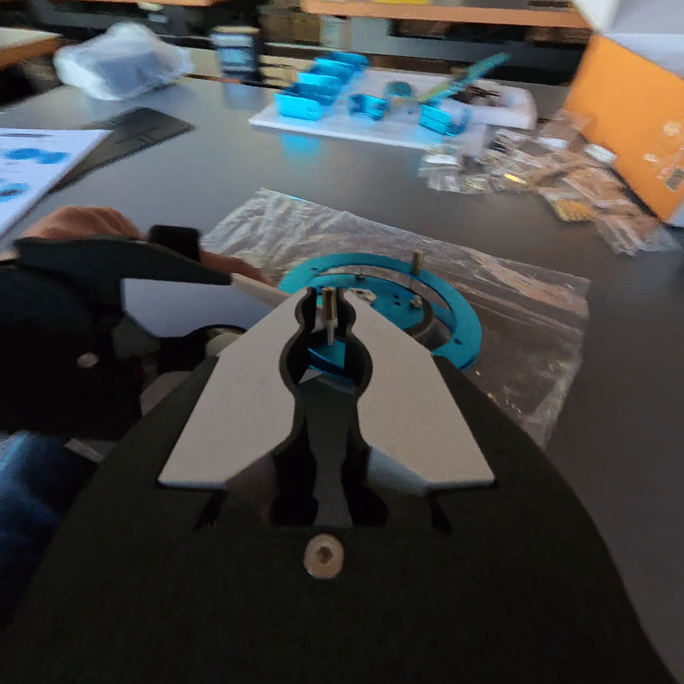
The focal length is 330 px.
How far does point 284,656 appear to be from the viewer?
4.2cm

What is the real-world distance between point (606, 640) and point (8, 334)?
17.6 centimetres

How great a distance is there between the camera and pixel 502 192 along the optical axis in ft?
1.133

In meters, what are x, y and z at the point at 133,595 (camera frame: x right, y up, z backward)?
(-0.029, -0.034, -0.047)

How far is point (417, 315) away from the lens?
20.6 cm

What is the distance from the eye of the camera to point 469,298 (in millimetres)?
256

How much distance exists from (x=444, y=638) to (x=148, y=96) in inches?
28.69

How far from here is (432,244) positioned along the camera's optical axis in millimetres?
294

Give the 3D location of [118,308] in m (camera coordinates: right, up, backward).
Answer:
(-0.089, 0.015, -0.130)

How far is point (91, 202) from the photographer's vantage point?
1.092 feet

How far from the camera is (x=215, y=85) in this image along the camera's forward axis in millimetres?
550

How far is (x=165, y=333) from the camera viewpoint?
0.140m

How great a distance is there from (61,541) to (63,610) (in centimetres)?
1.2

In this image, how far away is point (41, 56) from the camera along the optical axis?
801mm

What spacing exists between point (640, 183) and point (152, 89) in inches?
27.65

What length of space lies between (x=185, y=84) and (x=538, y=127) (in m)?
0.572

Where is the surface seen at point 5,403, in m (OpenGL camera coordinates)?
(-0.132, -0.023, -0.127)

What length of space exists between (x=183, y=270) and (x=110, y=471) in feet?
0.285
